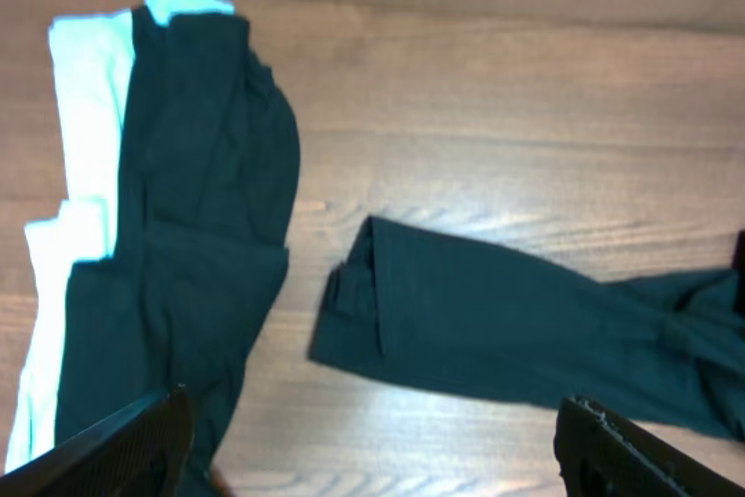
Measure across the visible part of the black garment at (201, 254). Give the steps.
Actual size ≈ 17.3 cm
Endpoints: (118, 234), (285, 274)
Size in pixels = √((285 - 118)² + (274 - 234)²) = 172 px
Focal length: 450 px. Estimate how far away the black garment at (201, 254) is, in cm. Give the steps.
Distance from the camera = focal length × actual size / size in pixels = 450 × 17.3 / 172 = 45.3 cm
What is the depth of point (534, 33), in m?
0.55
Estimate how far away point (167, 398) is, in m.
0.09
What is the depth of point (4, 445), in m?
0.44
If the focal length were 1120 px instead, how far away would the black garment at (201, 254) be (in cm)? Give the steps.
Distance from the camera = focal length × actual size / size in pixels = 1120 × 17.3 / 172 = 112.7 cm
